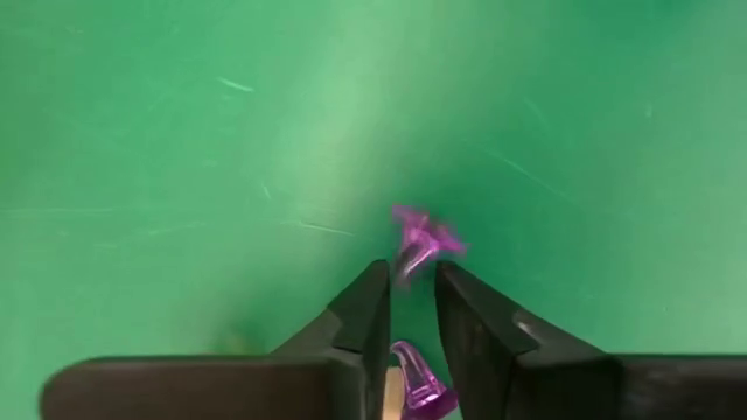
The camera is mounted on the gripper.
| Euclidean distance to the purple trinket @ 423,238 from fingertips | 1.3 cm |
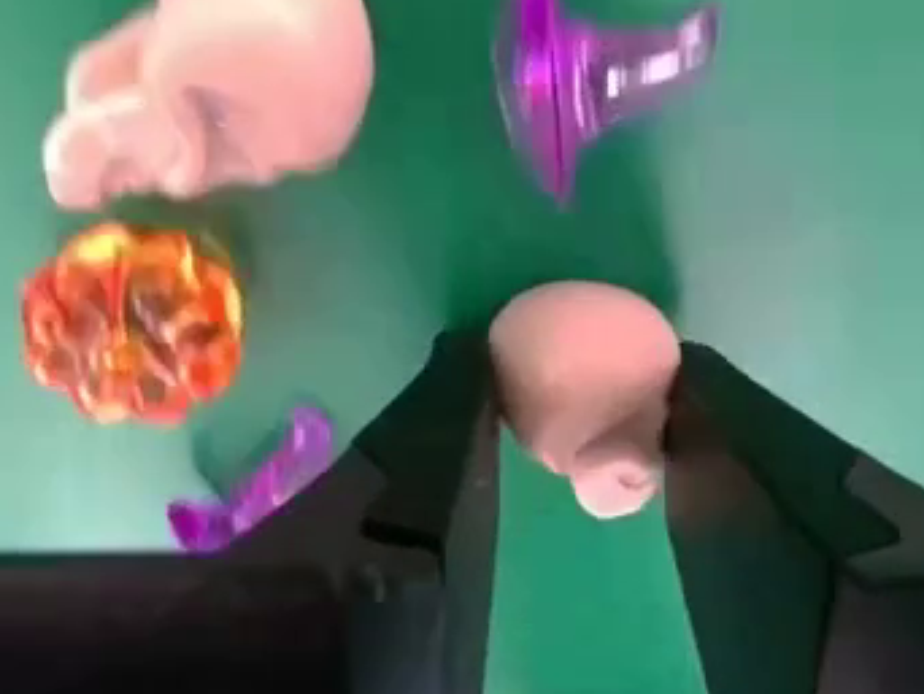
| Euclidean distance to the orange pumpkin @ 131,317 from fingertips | 5.3 cm |
